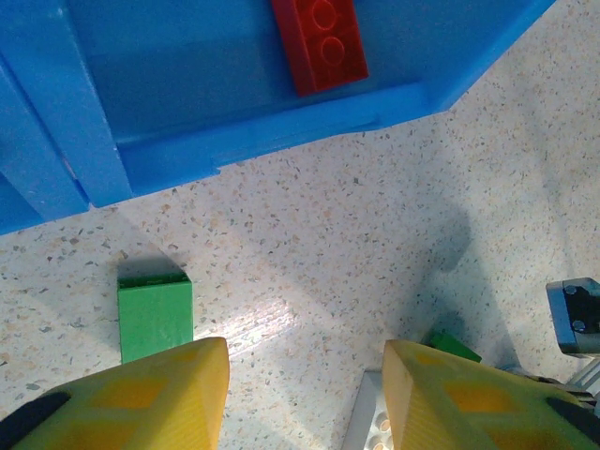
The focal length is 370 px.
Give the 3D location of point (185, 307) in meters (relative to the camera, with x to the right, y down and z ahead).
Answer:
(-0.053, 0.038, 0.169)

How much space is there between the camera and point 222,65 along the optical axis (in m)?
0.170

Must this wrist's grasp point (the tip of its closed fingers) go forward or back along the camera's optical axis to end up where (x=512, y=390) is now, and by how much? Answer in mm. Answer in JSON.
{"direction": "back", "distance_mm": 29}

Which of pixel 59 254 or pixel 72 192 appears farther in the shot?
pixel 59 254

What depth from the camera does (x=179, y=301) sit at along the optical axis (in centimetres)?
16.7

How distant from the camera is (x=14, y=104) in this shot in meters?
0.065

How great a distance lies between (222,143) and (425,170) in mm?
161

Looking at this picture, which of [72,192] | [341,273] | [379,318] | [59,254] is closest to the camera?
[72,192]

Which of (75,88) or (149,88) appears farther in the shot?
(149,88)

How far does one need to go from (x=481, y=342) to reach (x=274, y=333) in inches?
7.62

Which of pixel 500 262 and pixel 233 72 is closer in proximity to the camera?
pixel 233 72

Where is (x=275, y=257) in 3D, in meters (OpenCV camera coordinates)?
(-0.014, 0.018, 0.203)

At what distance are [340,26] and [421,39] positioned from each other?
0.129 ft

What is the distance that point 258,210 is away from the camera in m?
0.194

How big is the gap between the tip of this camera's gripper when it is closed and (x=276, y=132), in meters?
0.079

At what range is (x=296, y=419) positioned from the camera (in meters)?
0.228

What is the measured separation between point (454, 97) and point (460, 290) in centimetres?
17.0

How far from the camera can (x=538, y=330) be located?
33.9 cm

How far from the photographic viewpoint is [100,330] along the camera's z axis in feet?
0.553

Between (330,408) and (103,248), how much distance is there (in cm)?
17.2

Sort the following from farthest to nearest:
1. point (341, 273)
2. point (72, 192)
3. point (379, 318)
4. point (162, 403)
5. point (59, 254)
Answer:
point (379, 318), point (341, 273), point (59, 254), point (72, 192), point (162, 403)

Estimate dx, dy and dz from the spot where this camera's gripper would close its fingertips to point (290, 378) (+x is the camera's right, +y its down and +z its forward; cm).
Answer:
(-0.7, 5.9, 12.8)

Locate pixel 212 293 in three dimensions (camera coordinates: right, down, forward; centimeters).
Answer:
(-4.6, 3.6, 19.0)

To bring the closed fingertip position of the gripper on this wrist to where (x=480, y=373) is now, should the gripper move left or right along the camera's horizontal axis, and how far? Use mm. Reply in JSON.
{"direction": "right", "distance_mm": 34}

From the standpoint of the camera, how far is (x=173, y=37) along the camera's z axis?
0.159 meters

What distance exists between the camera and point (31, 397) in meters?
0.160
